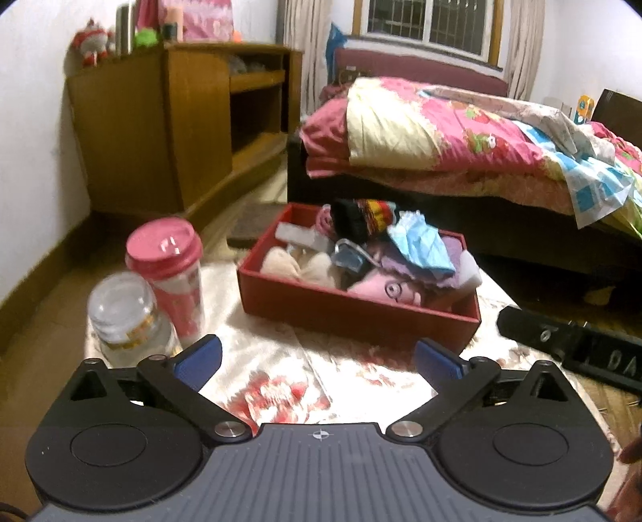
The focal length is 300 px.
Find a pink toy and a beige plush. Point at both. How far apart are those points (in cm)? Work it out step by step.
Pink toy: at (384, 289), depth ≈ 32.8 cm
Beige plush: at (297, 263), depth ≈ 35.4 cm
Difference in the image plane ≈ 10.3 cm
Depth difference = 35.4 − 32.8 = 2.6 cm
Total distance = √(difference in the image plane² + depth difference²) = √(10.3² + 2.6²) = 10.6 cm
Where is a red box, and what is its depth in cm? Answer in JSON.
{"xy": [353, 317], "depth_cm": 32.5}
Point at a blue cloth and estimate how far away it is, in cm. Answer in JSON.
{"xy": [421, 245], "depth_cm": 33.4}
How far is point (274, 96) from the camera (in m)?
1.367
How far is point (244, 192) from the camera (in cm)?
117.7
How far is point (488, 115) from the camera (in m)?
0.549
